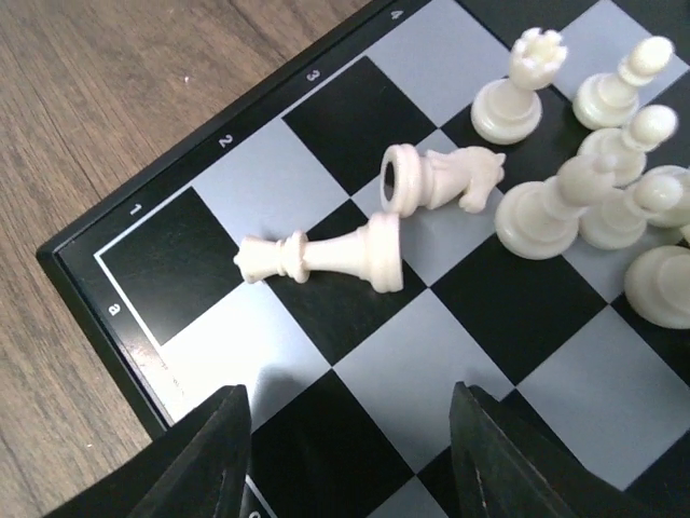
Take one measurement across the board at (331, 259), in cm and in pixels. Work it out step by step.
Real span ≈ 15.9 cm
Opposite edges: (39, 259), (632, 259)
Span in pixels = 632 - 39 = 593 px
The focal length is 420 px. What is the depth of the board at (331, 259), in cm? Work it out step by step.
Depth = focal length * real span / span in pixels = 420 * 15.9 / 593 = 11.3 cm
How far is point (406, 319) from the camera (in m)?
0.106
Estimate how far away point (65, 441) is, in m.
0.121
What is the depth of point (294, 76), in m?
0.123
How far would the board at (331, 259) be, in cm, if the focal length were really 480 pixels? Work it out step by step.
Depth = focal length * real span / span in pixels = 480 * 15.9 / 593 = 12.9 cm
